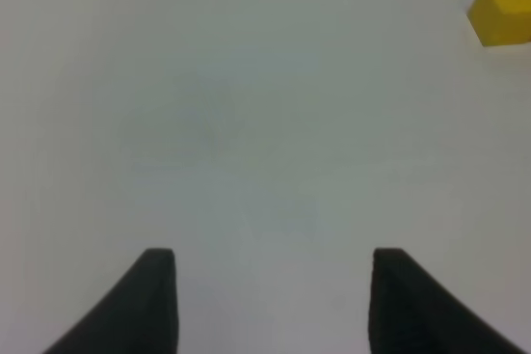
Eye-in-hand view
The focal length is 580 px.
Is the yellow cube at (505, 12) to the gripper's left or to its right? Right.
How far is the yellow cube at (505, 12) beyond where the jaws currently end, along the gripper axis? 37.1 centimeters.
